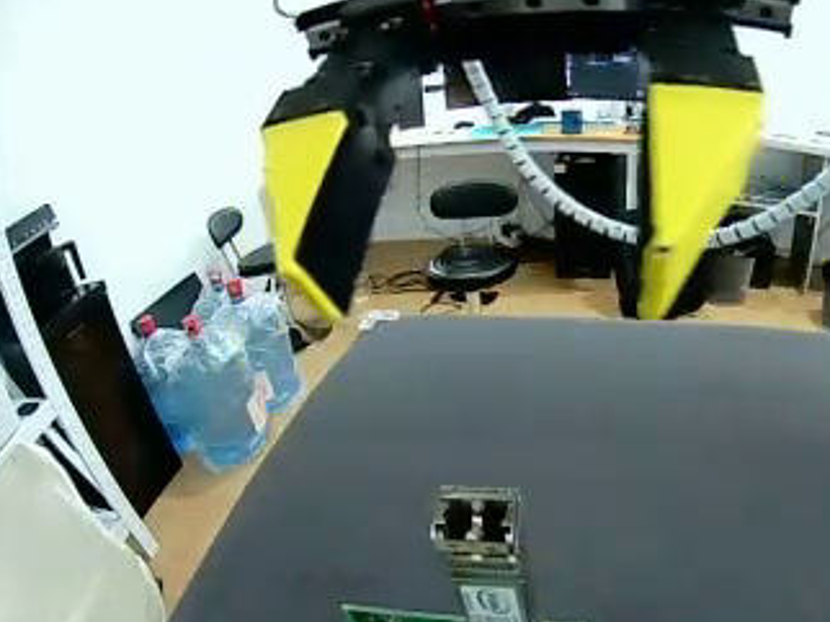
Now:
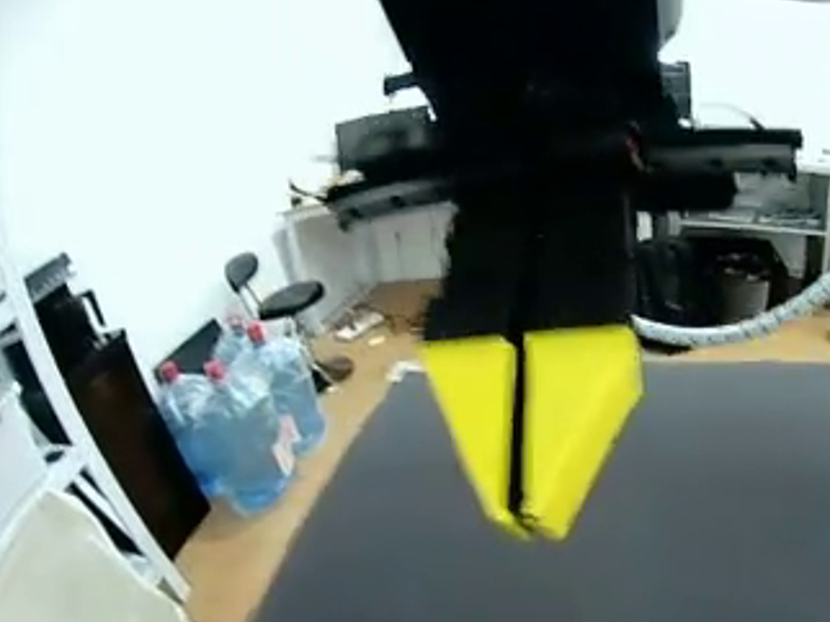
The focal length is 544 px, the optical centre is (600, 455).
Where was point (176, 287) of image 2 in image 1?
[158, 241]
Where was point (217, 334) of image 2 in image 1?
[197, 289]
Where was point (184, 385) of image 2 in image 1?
[160, 339]
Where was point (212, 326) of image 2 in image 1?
[192, 280]
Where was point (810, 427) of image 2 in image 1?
[788, 395]
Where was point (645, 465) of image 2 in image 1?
[614, 424]
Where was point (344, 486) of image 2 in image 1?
[304, 435]
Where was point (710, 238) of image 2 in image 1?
hidden
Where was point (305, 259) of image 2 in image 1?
hidden
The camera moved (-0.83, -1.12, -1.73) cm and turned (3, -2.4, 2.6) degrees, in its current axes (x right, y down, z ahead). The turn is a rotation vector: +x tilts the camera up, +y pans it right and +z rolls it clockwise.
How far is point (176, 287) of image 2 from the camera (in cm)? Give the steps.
Same point in image 1: (158, 241)
Lens distortion: too large to triangulate
Estimated depth ≈ 162.6 cm
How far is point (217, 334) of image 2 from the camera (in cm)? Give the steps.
Same point in image 1: (197, 289)
Lens distortion: too large to triangulate
Estimated depth ≈ 189.5 cm
